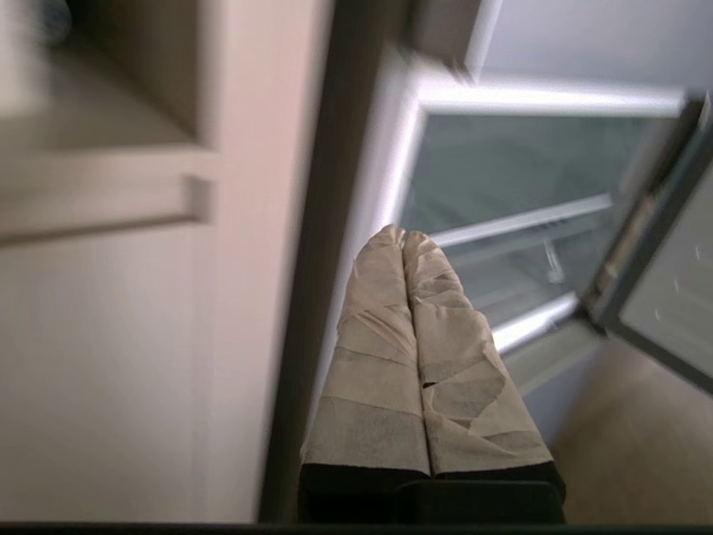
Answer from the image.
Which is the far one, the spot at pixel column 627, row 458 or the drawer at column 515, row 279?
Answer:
the spot at pixel column 627, row 458
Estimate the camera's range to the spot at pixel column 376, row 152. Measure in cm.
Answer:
roughly 30.3 centimetres
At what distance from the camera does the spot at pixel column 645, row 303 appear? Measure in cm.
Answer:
roughly 70.6 centimetres
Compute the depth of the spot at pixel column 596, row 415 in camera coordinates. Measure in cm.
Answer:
roughly 176.1 centimetres
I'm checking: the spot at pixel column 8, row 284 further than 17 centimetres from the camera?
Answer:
yes
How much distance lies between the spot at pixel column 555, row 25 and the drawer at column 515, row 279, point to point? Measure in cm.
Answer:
roughly 40.0 centimetres
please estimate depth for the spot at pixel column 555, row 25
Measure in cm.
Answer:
roughly 29.1 centimetres
